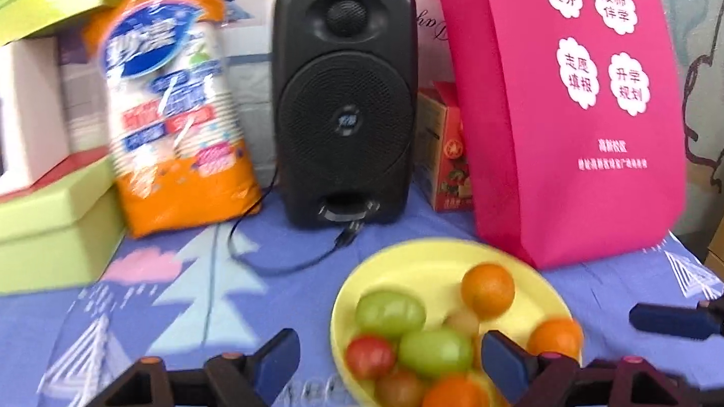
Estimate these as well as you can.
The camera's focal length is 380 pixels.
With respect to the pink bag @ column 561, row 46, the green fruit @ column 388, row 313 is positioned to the left in the frame.
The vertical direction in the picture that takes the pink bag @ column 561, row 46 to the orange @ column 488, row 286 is down.
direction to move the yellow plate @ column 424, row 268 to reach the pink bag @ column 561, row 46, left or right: right
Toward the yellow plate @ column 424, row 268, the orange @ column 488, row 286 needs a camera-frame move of 4.4 centimetres to the left, 1.1 centimetres up and 5.2 centimetres forward.
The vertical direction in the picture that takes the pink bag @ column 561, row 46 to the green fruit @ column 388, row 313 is down.
